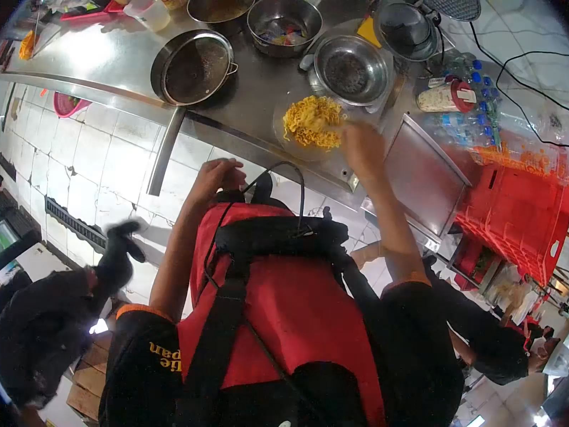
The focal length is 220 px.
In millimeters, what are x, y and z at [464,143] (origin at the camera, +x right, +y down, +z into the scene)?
(638, -254, 550)

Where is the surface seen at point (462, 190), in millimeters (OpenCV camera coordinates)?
(733, -98, 679)

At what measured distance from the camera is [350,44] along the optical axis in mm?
418

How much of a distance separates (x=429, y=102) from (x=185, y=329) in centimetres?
74.8

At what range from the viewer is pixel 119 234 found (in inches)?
52.49

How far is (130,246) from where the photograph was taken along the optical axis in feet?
4.502

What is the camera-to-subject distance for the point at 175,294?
33.2 centimetres

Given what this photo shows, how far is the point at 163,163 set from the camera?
0.411 meters

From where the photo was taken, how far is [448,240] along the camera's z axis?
1818mm

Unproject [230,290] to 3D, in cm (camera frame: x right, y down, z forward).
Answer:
(-7.0, 9.9, 26.3)

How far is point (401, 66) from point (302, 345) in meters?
0.723

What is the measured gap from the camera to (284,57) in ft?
1.562

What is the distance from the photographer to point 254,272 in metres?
0.298

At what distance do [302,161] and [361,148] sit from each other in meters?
0.208

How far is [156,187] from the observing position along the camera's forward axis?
40.4 centimetres
